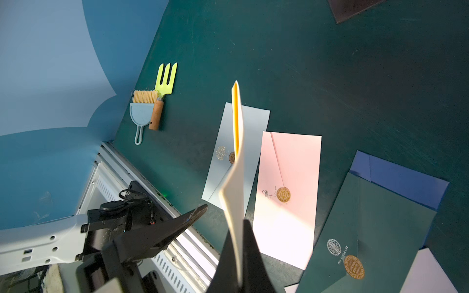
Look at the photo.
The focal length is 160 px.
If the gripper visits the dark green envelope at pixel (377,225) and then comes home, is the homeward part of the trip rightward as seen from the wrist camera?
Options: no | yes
no

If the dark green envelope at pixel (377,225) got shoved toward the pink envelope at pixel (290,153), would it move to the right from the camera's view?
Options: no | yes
no

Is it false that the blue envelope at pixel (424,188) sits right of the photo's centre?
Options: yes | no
no

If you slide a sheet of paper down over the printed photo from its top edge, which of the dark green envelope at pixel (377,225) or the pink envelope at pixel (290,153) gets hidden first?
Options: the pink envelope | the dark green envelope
the pink envelope

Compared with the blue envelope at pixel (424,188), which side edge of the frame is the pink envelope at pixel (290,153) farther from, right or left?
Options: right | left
right

